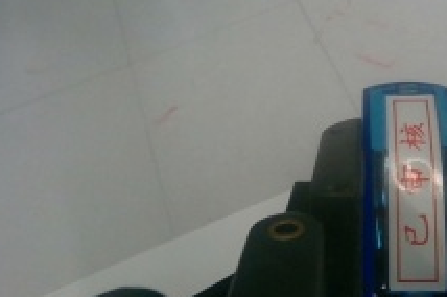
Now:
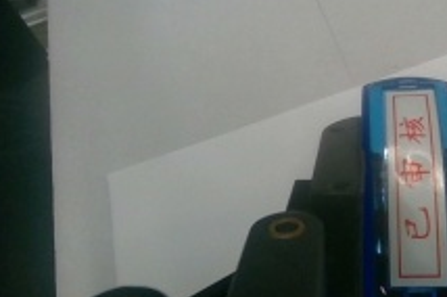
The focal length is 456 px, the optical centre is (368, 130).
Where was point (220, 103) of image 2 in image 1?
[58, 258]
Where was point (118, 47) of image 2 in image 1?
out of view
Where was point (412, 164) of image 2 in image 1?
moved
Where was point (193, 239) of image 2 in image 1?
out of view
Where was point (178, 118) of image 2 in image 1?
[19, 274]
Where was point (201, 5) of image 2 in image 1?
[52, 159]
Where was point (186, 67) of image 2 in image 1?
[32, 223]
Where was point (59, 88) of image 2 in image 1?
out of view
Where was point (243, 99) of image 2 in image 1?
[78, 253]
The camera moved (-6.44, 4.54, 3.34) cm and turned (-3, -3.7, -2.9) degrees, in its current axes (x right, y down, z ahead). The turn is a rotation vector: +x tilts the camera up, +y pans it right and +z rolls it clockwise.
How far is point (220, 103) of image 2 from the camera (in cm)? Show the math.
In image 1: (58, 258)
Lens distortion: small
With the camera's turn undone = (58, 258) rotated by (3, 3.7, 2.9) degrees = (98, 214)
Disparity in x = 98 - 220 = -122 px
Pixels from centre = 98 - 368 = -270 px
Depth = (focal length · move right - pixels from centre · move ahead) / disparity = (456 · (-6.44) - (-270) · 3.34) / (-122) = (-2936.64 - (-901.8)) / (-122) = -2034.84 / (-122) = 16.7 cm
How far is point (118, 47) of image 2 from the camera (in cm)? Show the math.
In image 1: out of view, so can't triangulate
Estimated depth ≈ 17.7 cm
